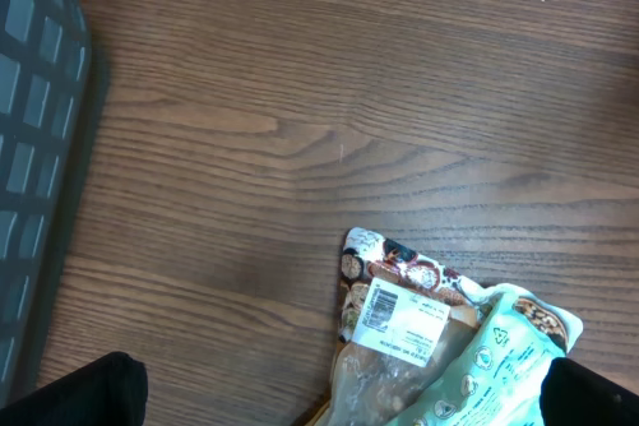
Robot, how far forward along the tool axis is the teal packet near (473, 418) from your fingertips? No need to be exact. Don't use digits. Three inches
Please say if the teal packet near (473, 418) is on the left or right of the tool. Right
